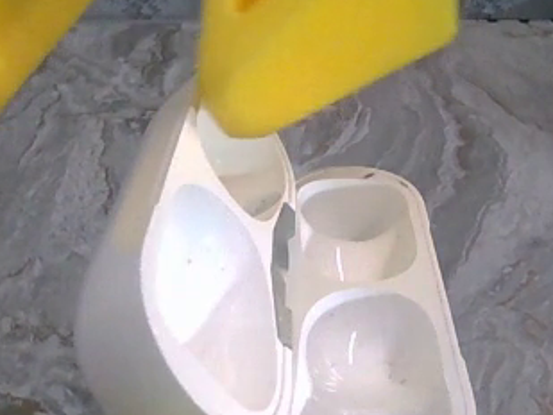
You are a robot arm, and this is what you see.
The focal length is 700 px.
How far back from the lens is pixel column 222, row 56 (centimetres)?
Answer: roughly 8.0 cm
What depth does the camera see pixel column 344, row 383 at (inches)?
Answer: roughly 3.0 in
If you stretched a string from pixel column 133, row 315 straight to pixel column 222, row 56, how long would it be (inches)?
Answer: roughly 1.4 in
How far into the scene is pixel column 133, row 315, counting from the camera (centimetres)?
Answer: roughly 5.6 cm
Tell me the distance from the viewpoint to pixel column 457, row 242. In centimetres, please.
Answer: roughly 42.7 cm
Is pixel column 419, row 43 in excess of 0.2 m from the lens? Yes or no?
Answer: no
